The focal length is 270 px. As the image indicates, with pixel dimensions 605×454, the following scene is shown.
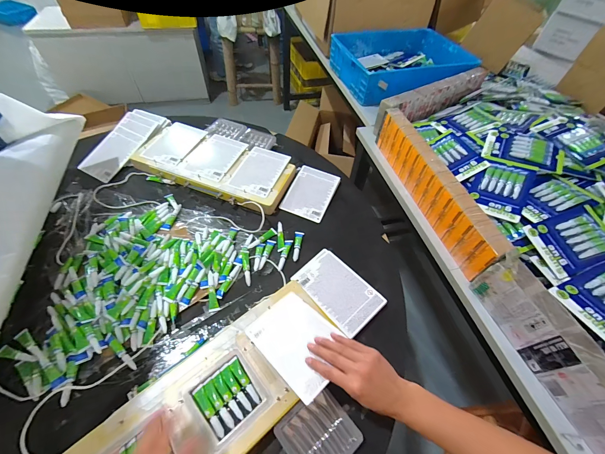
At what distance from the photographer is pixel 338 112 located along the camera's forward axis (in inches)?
66.10

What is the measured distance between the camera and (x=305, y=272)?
23.75 inches

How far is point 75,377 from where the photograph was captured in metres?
0.460

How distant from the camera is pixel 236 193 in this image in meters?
0.684

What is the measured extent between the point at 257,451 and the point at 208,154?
0.676 m

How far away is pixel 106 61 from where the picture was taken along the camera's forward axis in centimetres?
195.3

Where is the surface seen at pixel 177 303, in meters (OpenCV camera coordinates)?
(-0.246, 0.151, 0.536)

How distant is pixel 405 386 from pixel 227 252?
0.424 metres

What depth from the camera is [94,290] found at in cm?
53.0

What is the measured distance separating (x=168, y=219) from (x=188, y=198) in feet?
0.285

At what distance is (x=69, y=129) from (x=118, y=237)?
0.275 metres

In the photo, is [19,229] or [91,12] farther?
[91,12]

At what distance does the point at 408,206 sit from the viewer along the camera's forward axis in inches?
29.16

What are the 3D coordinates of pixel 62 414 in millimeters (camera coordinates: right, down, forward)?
(-382, 298, 432)

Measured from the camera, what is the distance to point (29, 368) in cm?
45.9

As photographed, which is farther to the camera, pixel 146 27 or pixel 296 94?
pixel 296 94

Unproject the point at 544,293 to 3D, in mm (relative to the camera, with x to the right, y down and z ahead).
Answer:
(422, 116, 473)

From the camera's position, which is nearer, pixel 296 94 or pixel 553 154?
pixel 553 154

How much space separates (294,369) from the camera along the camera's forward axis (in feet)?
1.367

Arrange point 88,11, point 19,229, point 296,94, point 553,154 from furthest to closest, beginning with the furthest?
point 296,94 → point 88,11 → point 553,154 → point 19,229

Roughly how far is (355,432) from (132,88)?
2.602 m

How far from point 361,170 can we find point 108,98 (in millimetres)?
2203

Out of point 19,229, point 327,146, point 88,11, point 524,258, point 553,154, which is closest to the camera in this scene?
point 19,229
